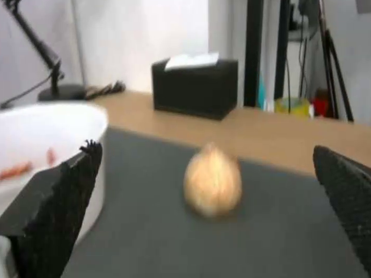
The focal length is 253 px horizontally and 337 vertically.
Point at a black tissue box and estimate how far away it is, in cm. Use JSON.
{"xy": [195, 88], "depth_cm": 61.0}
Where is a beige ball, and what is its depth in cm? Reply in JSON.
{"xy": [212, 182], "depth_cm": 31.4}
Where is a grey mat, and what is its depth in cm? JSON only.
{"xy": [197, 271], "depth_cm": 26.5}
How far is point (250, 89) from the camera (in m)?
0.810
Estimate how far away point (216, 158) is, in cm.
32.5
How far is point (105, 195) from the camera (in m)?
0.382
